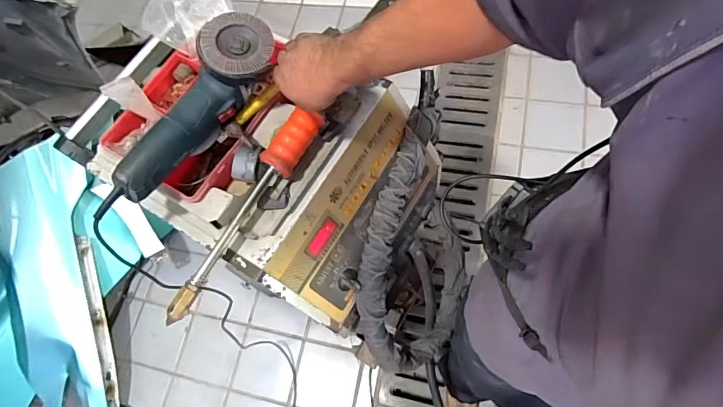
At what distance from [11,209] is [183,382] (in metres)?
0.80

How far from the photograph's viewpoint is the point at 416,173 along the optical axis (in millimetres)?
714

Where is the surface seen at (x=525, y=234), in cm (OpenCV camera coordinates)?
(18.6, 3.6, 49.2)

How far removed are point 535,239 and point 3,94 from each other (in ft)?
6.99

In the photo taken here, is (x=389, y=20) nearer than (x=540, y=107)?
Yes

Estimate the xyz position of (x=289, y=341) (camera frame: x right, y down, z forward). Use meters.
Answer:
(-0.238, 0.455, 1.397)

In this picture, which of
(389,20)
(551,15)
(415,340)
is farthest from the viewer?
(415,340)

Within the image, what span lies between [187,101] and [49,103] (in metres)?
1.53

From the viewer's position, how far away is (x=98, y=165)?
2.246 feet

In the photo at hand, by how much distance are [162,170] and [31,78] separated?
1601 millimetres

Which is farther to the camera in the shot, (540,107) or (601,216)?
(540,107)

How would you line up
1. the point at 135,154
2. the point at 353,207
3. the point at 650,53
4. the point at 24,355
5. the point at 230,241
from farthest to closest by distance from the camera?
1. the point at 24,355
2. the point at 353,207
3. the point at 230,241
4. the point at 135,154
5. the point at 650,53

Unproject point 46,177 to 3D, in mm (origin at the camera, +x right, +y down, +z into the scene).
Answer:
(-1059, -89, 1399)

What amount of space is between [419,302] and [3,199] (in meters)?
1.40

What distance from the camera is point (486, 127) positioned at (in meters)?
1.63

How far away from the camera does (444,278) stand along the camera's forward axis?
887 mm

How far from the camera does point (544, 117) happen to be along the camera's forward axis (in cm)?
160.2

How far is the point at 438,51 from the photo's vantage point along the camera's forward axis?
1.455ft

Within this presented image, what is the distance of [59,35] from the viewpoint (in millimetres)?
1590

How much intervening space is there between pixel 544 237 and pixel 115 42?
2.06m

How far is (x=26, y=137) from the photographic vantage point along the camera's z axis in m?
1.78

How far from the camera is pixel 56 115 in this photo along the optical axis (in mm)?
1691
